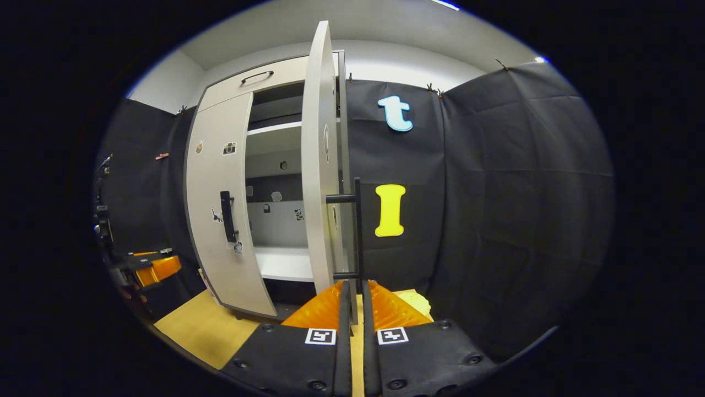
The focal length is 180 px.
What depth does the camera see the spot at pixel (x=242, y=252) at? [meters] Around 0.393 m.
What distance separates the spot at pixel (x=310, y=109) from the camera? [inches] Around 4.4 in.
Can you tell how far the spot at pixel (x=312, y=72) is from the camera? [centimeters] Around 10.7 cm.
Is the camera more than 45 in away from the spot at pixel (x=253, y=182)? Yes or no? No.
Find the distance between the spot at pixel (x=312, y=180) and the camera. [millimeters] Around 122 mm.
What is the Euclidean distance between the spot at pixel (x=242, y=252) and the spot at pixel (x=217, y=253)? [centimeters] Around 9.7 cm.
